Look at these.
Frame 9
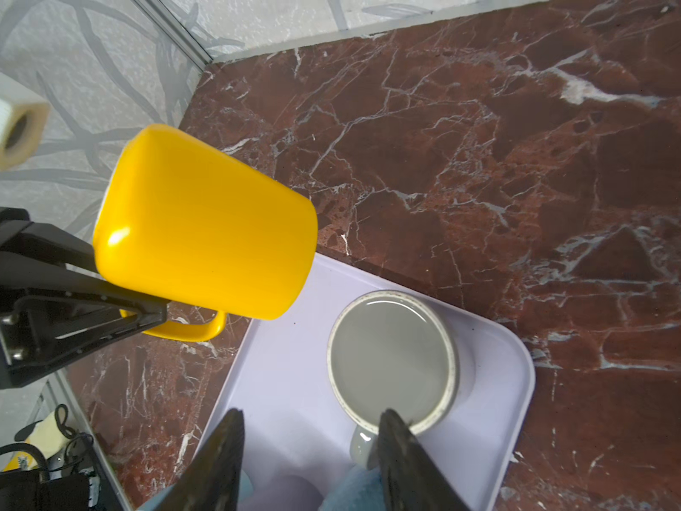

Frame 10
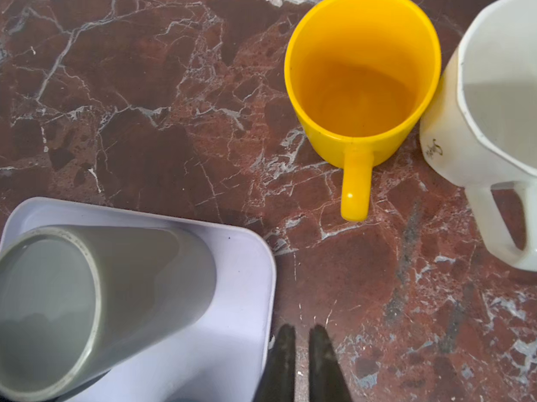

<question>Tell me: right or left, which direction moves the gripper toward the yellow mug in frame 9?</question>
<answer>Left.</answer>
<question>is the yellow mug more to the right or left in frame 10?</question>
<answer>Right.</answer>
